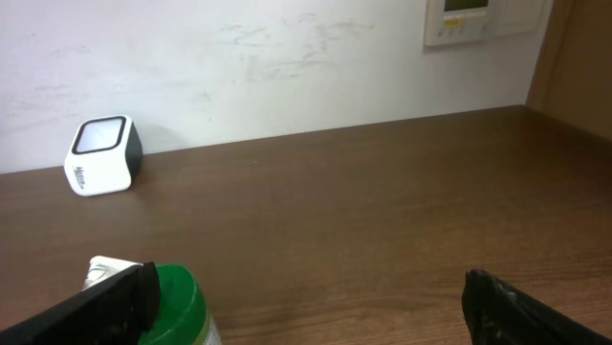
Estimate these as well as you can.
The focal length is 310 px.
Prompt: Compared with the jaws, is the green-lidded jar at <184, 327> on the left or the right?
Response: left

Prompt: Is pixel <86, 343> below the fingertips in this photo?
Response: yes

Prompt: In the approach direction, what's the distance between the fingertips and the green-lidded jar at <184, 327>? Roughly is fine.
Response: 0.06 m

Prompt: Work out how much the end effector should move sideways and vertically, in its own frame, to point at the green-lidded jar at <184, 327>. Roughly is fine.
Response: left 0.07 m / down 0.09 m

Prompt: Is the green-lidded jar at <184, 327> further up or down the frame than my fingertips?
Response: down

